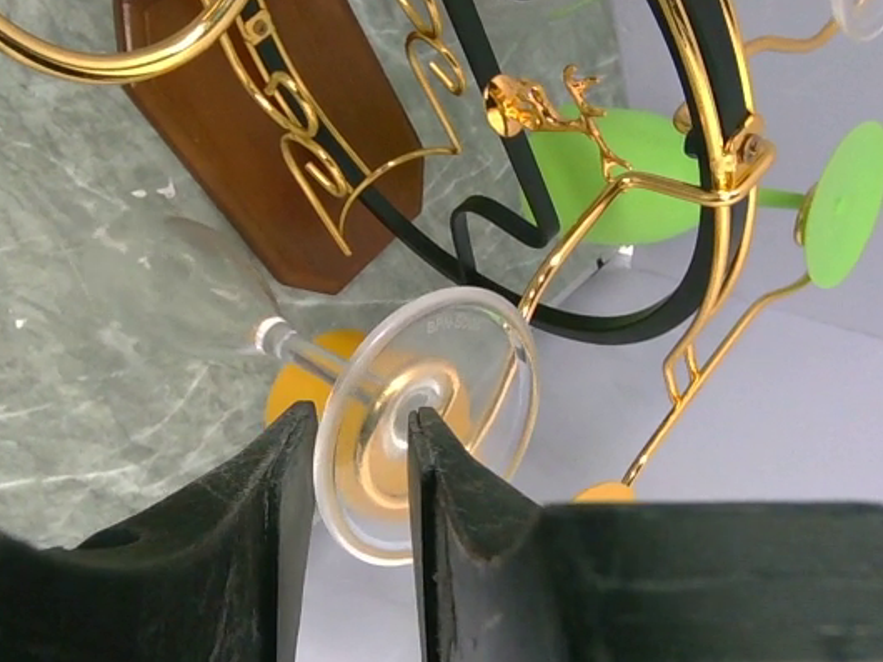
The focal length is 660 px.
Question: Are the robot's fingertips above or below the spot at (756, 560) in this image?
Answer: above

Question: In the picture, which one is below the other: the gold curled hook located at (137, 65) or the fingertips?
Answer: the fingertips

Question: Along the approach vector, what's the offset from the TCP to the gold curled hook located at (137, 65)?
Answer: 0.6 inches

